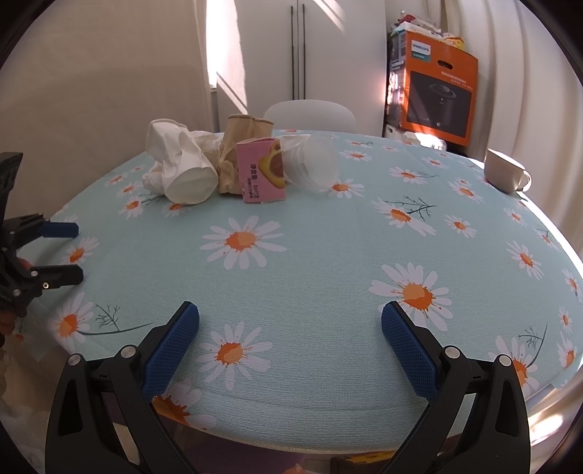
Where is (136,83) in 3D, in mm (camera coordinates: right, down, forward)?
(-392, -416, 372)

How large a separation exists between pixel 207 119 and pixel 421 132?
3.232 ft

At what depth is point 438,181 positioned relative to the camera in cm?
28.1

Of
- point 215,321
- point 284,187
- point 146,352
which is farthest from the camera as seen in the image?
point 284,187

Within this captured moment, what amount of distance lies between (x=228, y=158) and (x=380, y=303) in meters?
0.190

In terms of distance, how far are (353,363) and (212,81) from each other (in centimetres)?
147.6

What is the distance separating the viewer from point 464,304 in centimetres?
11.3

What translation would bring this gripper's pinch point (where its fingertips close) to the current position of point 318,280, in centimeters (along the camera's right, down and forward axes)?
(1.9, -1.3, 0.9)

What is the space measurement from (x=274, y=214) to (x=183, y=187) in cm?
9.4

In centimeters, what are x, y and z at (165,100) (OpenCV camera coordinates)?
(-37.2, -43.9, 51.6)

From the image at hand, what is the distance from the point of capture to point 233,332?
0.110 meters

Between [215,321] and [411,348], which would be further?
[215,321]

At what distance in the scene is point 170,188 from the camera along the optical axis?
188mm

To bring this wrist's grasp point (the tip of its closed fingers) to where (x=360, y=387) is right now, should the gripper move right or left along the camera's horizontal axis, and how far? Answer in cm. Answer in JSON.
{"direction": "right", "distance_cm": 3.3}

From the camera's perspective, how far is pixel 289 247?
0.537 feet

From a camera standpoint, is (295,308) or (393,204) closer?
(295,308)

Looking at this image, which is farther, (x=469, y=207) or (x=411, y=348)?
(x=469, y=207)

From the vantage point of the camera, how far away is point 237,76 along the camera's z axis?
3.322 feet

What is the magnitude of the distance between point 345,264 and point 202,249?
10.5cm

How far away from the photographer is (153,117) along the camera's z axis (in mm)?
489

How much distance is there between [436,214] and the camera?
201 mm

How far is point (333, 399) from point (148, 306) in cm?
11.9

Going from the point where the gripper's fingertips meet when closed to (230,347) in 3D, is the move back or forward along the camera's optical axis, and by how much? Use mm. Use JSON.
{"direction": "back", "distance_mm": 27}

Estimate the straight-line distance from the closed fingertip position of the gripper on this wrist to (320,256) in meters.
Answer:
0.044

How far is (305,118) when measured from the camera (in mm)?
821

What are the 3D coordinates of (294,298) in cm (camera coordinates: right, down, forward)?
(0.5, 3.2, 12.8)

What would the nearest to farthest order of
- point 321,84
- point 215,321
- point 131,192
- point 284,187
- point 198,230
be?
point 215,321 < point 198,230 < point 284,187 < point 131,192 < point 321,84
